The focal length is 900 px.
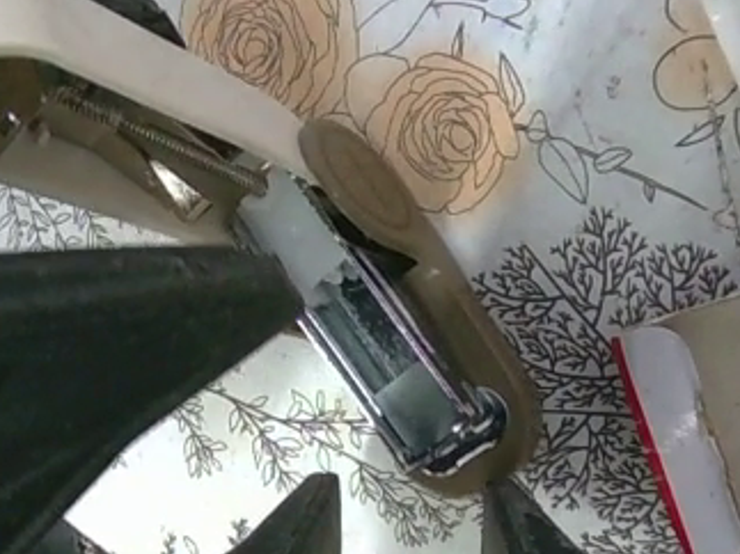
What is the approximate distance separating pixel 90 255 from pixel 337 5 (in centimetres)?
8.7

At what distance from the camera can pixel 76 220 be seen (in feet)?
0.65

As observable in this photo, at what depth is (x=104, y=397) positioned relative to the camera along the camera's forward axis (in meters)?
0.10

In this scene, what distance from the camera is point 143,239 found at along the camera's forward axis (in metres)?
0.19

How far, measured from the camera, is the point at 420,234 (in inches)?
5.85

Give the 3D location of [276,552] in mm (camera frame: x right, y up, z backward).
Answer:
(-11, -33, -104)

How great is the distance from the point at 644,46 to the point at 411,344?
0.190ft

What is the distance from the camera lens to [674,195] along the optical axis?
139mm

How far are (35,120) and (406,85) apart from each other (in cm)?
6.3

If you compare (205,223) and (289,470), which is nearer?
(205,223)

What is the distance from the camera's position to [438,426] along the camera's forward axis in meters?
0.14

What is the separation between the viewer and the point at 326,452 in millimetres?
171

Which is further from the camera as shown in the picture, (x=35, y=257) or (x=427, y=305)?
(x=427, y=305)

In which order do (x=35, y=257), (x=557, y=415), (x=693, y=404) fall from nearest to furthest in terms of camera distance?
(x=35, y=257) → (x=693, y=404) → (x=557, y=415)

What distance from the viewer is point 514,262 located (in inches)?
5.96

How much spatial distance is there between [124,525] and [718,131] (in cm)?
14.5

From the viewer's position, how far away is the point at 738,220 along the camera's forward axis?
0.13m

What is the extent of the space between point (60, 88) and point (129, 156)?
0.01 meters

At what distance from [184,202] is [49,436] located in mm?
50

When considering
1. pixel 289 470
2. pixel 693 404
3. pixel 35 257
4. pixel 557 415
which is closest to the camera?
pixel 35 257

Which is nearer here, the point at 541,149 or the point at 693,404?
the point at 693,404

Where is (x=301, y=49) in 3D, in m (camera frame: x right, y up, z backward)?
(-0.012, 0.041, -0.170)

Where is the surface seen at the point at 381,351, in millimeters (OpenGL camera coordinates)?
(2, -12, -142)
